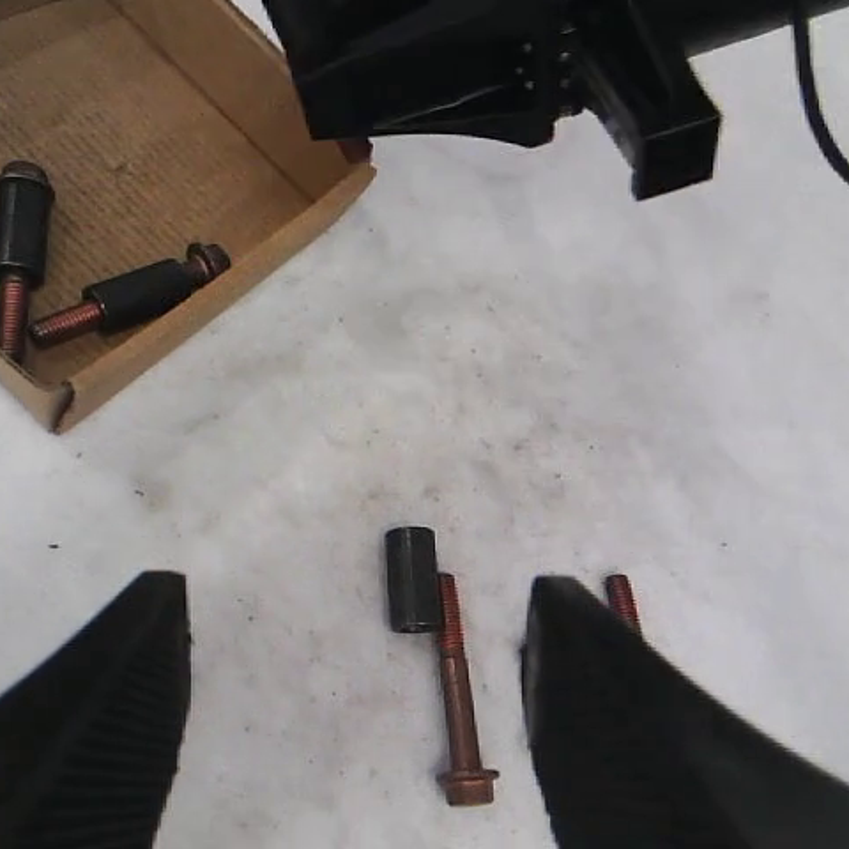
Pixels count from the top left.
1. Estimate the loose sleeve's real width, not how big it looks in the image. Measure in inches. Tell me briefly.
I'd say 0.7 inches.
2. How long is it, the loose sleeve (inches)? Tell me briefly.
1.4 inches.
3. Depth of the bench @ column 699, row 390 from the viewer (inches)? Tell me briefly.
Maybe 15.9 inches.
